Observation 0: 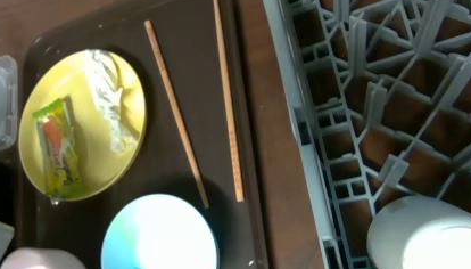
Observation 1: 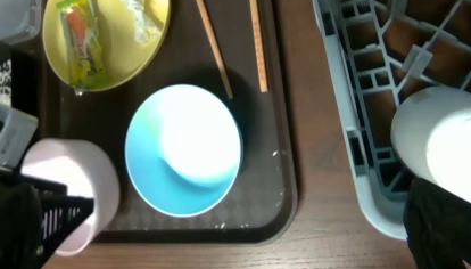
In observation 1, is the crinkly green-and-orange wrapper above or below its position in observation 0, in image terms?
Above.
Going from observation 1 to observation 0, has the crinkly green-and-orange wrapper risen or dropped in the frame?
Dropped.
